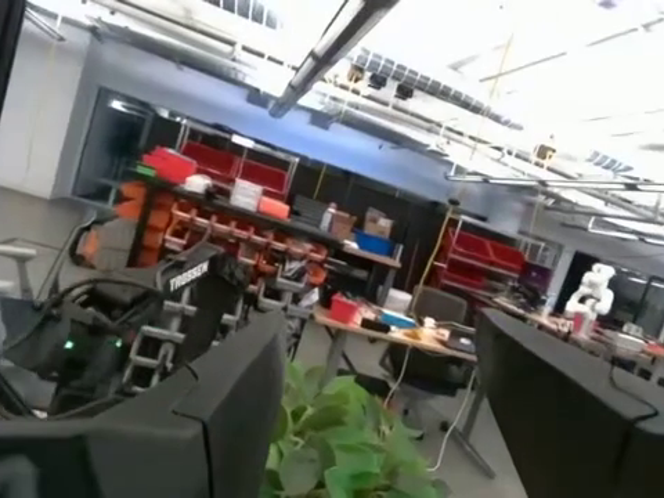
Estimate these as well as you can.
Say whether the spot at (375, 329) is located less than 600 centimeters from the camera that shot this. Yes.
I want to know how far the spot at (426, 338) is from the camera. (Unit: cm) 269.3 centimeters.
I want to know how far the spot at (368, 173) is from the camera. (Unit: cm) 517.0 centimeters.
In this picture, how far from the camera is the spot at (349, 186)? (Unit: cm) 512.9 centimeters.
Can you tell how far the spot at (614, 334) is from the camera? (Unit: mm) 3700 millimeters.
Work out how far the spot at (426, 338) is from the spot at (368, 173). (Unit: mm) 2852 millimeters.
